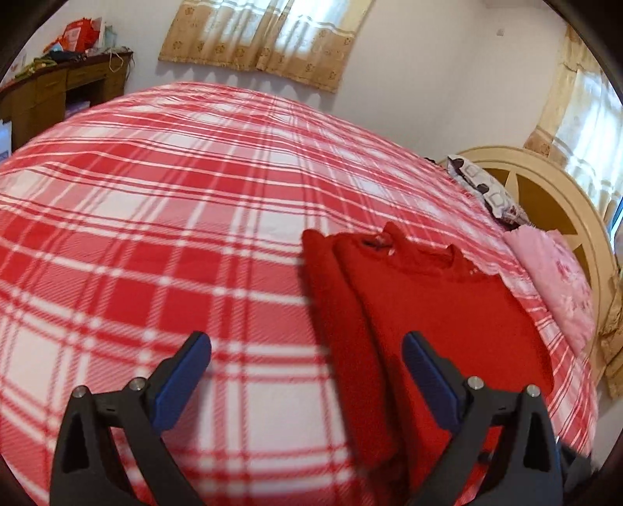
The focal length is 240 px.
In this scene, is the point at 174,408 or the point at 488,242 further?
the point at 488,242

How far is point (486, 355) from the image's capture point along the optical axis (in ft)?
0.604

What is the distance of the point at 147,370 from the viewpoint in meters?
0.100

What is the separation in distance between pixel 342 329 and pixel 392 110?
2217 mm

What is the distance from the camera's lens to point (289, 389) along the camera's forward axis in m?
0.125

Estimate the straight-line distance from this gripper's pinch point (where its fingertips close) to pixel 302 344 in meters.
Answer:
0.025

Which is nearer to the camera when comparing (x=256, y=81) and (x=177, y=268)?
(x=177, y=268)

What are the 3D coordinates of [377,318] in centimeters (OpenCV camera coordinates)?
(4.4, 3.2, 13.7)

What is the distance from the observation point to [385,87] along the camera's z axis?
1.520 meters

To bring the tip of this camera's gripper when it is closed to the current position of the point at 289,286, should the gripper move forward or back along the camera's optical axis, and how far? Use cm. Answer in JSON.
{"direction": "forward", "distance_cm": 4.9}

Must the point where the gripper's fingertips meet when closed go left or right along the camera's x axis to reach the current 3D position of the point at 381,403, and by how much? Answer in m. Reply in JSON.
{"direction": "right", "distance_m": 0.043}

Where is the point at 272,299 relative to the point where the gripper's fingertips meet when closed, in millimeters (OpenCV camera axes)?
(-22, -11, 36)

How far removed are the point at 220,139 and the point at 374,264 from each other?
0.308 m

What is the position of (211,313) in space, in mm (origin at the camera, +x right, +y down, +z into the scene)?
(-59, 30, 141)

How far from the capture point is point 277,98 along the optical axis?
34.75 inches

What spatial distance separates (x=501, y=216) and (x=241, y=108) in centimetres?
113.0

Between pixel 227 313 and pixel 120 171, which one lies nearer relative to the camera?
pixel 227 313

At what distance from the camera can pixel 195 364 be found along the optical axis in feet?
0.296

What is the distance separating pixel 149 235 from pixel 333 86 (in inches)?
76.67

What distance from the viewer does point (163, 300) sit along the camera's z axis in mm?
132

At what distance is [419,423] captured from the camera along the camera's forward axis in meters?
0.097

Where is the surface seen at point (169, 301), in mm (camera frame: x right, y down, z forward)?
(-86, 23, 134)

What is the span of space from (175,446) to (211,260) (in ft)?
0.425

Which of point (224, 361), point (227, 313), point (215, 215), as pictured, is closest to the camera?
point (224, 361)

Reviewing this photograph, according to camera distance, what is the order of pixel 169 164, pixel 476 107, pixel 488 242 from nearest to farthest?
1. pixel 169 164
2. pixel 488 242
3. pixel 476 107

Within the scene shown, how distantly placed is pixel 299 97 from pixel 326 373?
2.037m

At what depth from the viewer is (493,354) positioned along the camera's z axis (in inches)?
7.40
